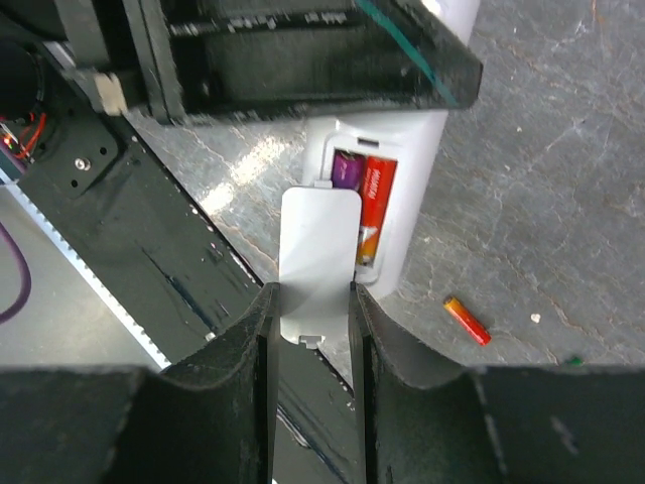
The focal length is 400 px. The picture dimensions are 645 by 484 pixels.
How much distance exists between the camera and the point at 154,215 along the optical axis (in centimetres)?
32.6

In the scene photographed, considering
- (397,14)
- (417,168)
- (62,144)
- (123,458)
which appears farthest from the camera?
(62,144)

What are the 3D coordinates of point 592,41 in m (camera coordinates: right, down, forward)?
(0.172, -0.127, 0.247)

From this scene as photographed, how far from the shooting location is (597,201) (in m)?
0.265

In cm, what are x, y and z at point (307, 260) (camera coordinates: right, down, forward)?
(-0.5, 0.6, 14.1)

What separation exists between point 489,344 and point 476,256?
0.229 feet

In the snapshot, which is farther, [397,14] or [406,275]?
[406,275]

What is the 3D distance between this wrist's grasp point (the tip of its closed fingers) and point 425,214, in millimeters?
164

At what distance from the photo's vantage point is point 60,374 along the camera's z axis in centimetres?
3.4

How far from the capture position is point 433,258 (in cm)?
29.3

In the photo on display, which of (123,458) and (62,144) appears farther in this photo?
(62,144)

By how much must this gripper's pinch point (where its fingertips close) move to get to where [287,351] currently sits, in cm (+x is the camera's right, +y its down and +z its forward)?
(-2.5, 7.3, 18.1)

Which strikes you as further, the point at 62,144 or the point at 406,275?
the point at 62,144

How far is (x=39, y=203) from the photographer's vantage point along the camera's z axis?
1.125 ft

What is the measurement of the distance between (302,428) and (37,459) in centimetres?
34.3

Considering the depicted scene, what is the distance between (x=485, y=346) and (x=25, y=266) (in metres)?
0.382

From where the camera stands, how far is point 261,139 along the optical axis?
11.76 inches

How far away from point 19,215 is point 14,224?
0.011m

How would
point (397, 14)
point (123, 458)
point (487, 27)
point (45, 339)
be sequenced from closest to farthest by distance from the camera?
1. point (123, 458)
2. point (397, 14)
3. point (487, 27)
4. point (45, 339)

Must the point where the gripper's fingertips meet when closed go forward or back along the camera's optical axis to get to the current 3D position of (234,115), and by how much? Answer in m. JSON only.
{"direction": "back", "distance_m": 0.043}

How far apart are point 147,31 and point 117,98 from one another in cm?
1.8

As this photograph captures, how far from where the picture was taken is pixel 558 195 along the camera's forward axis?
0.882 ft

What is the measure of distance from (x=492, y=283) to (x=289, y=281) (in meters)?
0.201

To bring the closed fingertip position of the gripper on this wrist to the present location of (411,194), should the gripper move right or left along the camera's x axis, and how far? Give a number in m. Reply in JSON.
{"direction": "right", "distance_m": 0.033}

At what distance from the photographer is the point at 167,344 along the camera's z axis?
0.348m

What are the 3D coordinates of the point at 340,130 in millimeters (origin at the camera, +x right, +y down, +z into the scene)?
(6, -36, 125)

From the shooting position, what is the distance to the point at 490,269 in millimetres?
287
